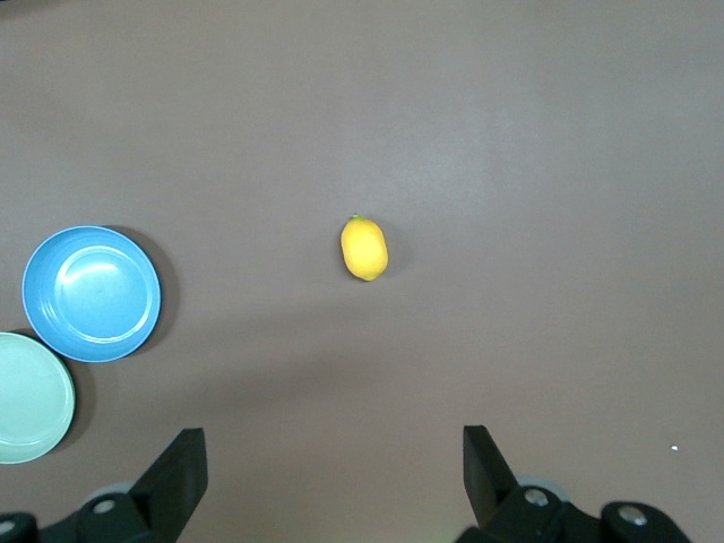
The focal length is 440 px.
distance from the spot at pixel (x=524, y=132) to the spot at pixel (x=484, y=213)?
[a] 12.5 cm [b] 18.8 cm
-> a
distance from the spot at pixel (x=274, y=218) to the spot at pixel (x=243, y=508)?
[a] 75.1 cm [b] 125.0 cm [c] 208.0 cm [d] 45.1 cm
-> d
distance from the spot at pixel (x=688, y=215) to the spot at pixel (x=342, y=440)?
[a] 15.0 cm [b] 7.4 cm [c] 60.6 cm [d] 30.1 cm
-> c
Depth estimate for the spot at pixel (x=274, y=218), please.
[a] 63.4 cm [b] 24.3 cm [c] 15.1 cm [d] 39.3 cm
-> a
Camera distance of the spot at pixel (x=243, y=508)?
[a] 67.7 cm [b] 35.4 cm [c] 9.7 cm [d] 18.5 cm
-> a
